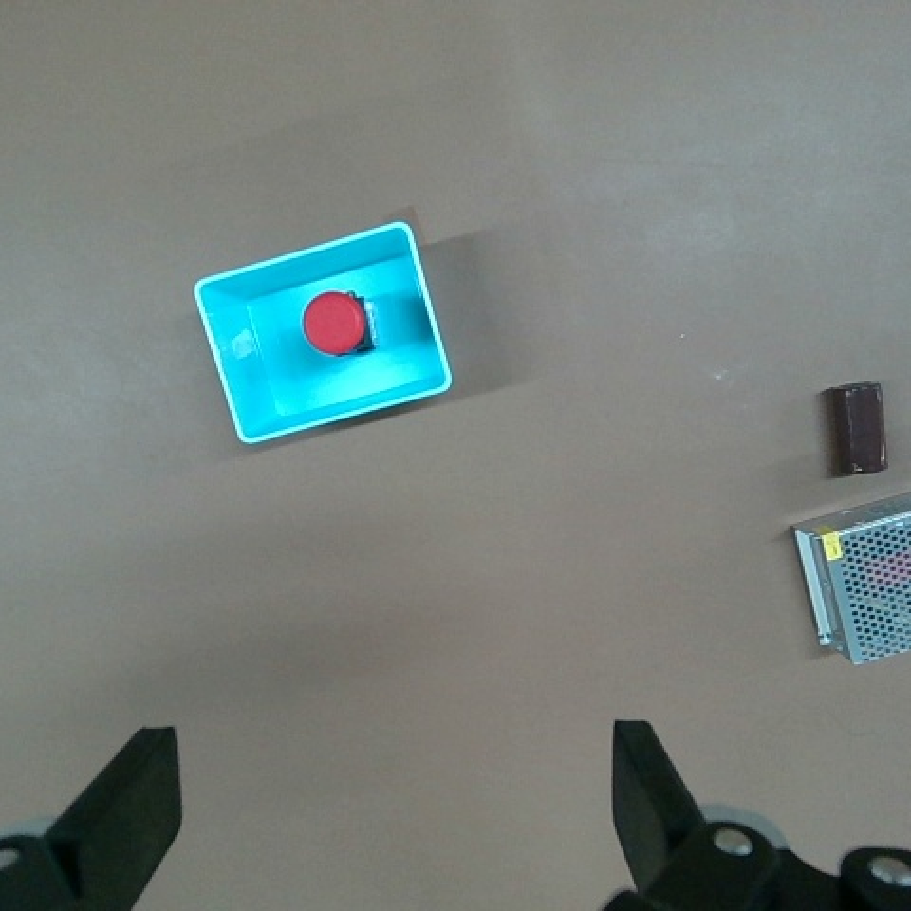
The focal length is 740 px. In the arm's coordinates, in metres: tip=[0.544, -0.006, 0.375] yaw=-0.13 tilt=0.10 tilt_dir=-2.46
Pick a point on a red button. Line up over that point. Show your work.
Red button: pixel (336, 323)
Where the gripper would land: (467, 465)
Offset right in the picture ~ -0.076 m
Offset up in the picture ~ 0.102 m
Picture right, in the arm's axes = (cos(yaw), sin(yaw)) = (cos(-0.13), sin(-0.13)) = (0.992, -0.130)
Picture up, in the arm's axes = (-sin(yaw), cos(yaw)) = (0.130, 0.992)
Move = offset right * picture right + offset up * picture up = -0.076 * (0.992, -0.130) + 0.102 * (0.130, 0.992) = (-0.062, 0.111) m
Target = tip + move = (0.544, -0.006) + (-0.062, 0.111) = (0.482, 0.105) m
Length of the move = sqrt((-0.062)**2 + 0.111**2) = 0.127 m
Lined up before the move (within 0.02 m)? 0.127 >= 0.02, so no
